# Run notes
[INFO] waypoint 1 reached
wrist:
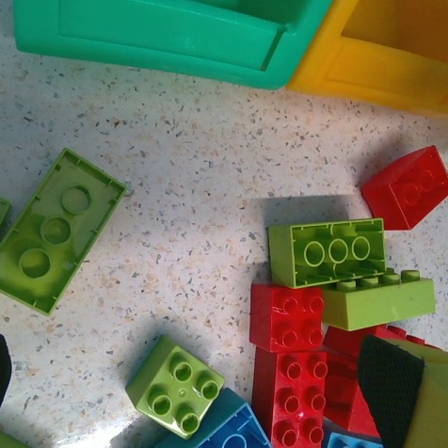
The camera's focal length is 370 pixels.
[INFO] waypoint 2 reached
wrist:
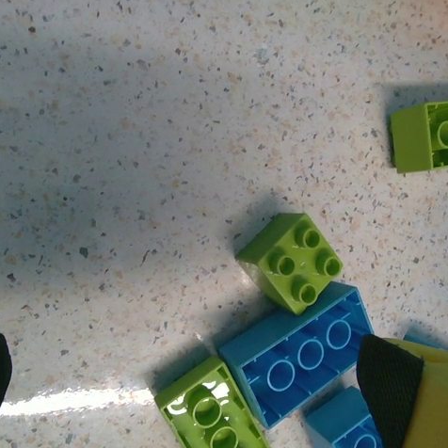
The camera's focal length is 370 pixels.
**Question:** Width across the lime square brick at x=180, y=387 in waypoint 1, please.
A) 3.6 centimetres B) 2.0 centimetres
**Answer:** A)

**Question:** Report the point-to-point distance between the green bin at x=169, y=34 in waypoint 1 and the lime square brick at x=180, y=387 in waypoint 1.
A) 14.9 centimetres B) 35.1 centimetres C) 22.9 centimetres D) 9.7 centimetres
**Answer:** A)

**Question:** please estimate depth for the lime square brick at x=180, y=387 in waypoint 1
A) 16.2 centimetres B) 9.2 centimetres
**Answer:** A)

